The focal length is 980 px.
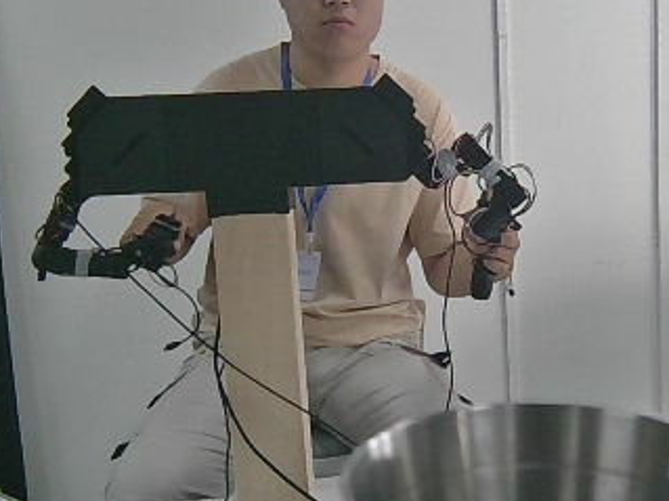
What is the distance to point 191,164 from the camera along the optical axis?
4.017ft

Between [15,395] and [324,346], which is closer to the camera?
[324,346]

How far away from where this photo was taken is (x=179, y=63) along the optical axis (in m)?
2.481

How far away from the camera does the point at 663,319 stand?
258.1cm

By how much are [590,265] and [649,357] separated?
0.311m

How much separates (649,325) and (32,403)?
5.304ft

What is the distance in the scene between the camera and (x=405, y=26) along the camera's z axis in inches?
97.93

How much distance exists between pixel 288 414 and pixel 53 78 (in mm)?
1496

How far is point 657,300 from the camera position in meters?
2.575

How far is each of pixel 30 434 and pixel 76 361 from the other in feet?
0.715

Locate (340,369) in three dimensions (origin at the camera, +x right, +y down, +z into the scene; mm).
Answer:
(11, 203, 1664)

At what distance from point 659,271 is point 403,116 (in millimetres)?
1587

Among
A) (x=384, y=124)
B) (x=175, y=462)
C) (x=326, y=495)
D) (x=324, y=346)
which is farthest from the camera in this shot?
(x=324, y=346)

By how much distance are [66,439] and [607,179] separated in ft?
5.078

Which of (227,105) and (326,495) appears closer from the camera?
(227,105)

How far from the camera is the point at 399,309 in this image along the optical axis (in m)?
1.768

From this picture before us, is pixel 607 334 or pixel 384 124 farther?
pixel 607 334

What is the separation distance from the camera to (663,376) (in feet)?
8.530

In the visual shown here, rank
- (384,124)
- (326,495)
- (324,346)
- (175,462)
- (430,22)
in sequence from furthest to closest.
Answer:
(430,22) → (324,346) → (175,462) → (326,495) → (384,124)

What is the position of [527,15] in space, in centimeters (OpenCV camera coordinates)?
(49.5, -60.4, 248.8)

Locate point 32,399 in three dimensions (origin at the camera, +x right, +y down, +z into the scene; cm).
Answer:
(-74.8, 37.4, 253.9)

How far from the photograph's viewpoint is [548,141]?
252.8 centimetres

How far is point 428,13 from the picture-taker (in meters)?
2.484
